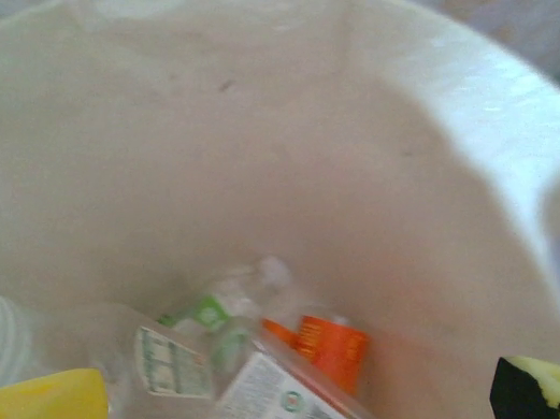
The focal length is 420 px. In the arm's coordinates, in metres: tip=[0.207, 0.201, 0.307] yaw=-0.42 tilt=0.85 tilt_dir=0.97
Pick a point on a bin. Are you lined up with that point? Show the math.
Bin: pixel (221, 125)
Going straight down, the gripper lands at: (246, 386)
Gap right in the picture ≈ -0.021 m
Gap up in the picture ≈ 0.113 m
Picture right, in the arm's axes = (cos(yaw), sin(yaw)) = (cos(-0.42), sin(-0.42)) = (0.913, -0.408)
Picture up, in the arm's axes = (-sin(yaw), cos(yaw)) = (0.408, 0.913)
Move = gap right × picture right + gap up × picture up = -0.021 × (0.913, -0.408) + 0.113 × (0.408, 0.913) = (0.027, 0.112) m
New position = tip + move = (0.207, 0.201) + (0.027, 0.112) = (0.234, 0.313) m
Length of the move = √(0.027² + 0.112²) = 0.115 m
Lined up (within 0.02 m)? 0.115 ≥ 0.02, so no
